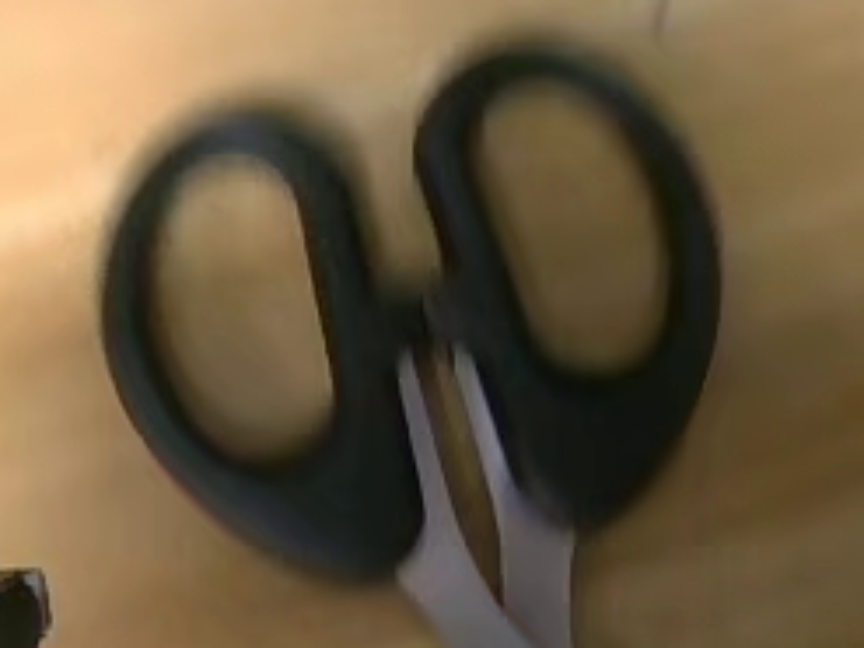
The longest measurement of the handle at 330,506 is around 5.9 centimetres.
For the handle at 330,506, the width is 3.3 centimetres.
The distance from the camera to the handle at 330,506 is 16.0 centimetres.
